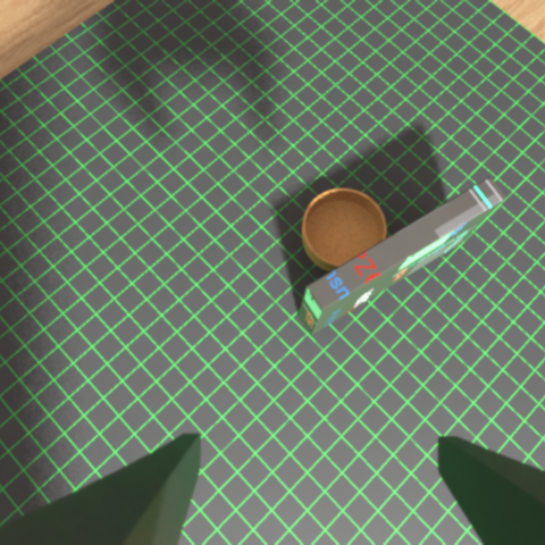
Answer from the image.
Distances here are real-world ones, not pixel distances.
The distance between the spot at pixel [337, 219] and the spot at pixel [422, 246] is 0.11 metres.
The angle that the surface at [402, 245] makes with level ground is 0°.
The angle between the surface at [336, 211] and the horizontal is 0°.
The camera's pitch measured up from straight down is 17°.
